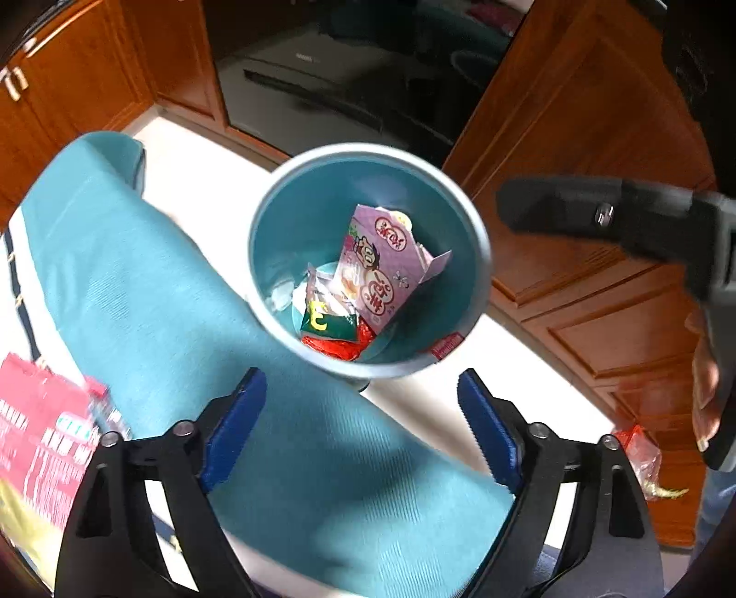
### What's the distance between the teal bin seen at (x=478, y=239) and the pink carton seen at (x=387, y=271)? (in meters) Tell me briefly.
It comes to 0.121 m.

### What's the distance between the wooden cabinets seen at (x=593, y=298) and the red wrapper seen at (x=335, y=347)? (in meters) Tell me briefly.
It comes to 0.489 m.

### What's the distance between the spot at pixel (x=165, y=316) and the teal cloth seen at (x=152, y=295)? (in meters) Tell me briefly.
It comes to 0.019 m.

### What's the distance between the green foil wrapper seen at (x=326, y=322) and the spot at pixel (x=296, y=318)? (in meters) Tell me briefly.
It comes to 0.053 m.

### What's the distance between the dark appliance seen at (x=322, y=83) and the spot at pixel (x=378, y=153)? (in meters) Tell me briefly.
It comes to 0.269 m.

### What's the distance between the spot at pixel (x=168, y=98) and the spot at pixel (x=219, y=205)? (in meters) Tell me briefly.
It comes to 0.540 m.

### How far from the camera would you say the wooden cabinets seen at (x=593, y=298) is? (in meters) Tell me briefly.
Roughly 0.409 m from the viewpoint.

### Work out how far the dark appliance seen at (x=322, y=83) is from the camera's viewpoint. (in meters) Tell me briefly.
It's roughly 0.389 m from the lens.

